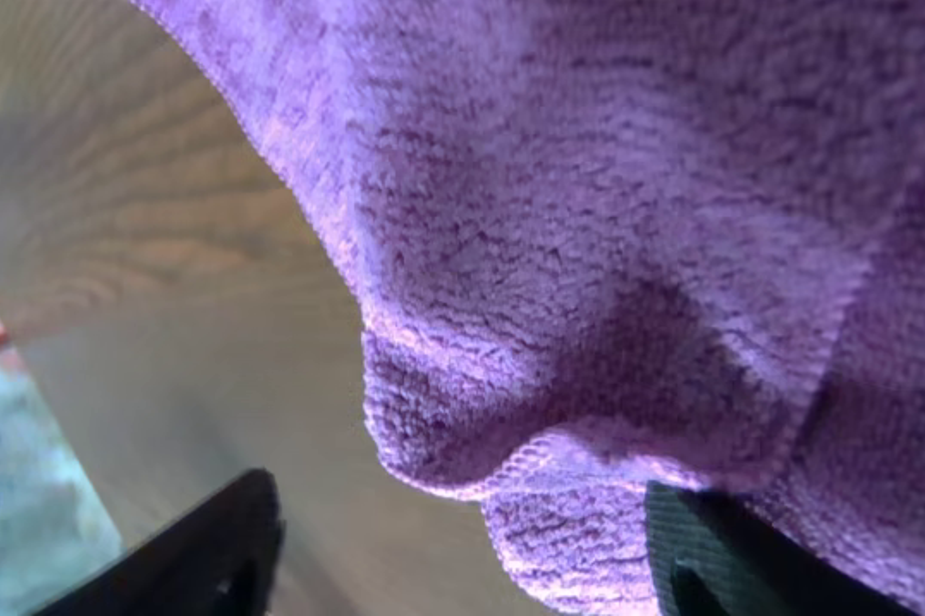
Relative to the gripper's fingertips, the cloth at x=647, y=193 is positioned 28 mm to the right, 52 mm up and 8 mm forward.
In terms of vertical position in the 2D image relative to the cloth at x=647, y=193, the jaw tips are further down.
